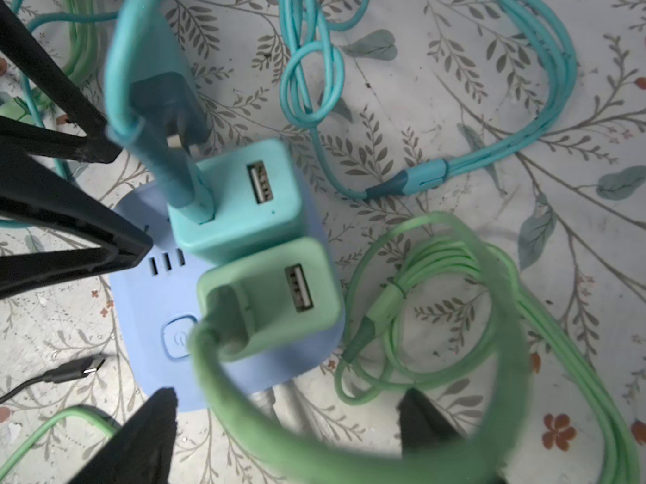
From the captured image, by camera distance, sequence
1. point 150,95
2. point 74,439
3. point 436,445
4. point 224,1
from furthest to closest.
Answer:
point 224,1, point 74,439, point 150,95, point 436,445

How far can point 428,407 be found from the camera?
0.291 ft

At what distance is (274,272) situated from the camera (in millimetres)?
90

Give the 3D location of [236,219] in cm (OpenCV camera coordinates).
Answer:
(-2.6, -0.6, 8.8)

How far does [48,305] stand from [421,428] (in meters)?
0.187

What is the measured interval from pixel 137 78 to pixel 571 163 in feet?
0.730

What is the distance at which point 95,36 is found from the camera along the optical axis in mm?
164

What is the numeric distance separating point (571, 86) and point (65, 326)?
11.04 inches

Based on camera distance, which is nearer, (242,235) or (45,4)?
(242,235)

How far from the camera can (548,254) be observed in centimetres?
17.7

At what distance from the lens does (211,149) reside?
0.549 ft

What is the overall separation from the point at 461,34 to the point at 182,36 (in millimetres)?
162

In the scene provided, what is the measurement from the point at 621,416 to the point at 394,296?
0.119 m

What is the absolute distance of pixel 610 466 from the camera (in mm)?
168

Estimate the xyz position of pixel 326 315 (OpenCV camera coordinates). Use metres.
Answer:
(0.000, 0.019, 0.090)

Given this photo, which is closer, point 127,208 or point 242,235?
point 242,235

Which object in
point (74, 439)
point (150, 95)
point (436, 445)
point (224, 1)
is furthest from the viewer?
point (224, 1)

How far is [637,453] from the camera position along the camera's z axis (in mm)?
171

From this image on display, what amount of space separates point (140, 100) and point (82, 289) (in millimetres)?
101

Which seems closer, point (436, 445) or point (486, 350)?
point (436, 445)

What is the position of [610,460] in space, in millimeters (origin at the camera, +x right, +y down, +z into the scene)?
(135, 97, 169)

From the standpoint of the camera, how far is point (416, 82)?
0.588 feet

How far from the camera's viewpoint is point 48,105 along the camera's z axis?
0.524ft
